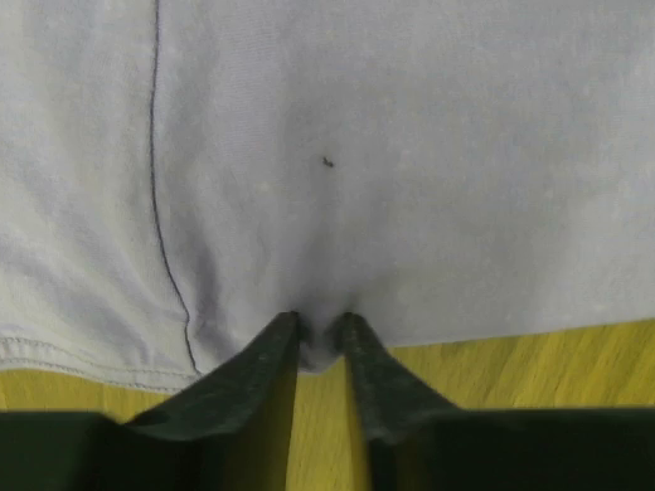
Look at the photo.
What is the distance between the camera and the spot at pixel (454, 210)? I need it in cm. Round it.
13
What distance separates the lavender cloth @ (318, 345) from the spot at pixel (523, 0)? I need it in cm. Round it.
10
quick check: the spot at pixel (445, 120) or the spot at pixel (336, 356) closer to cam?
spot at pixel (445, 120)
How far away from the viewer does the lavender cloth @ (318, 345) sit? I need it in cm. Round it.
15
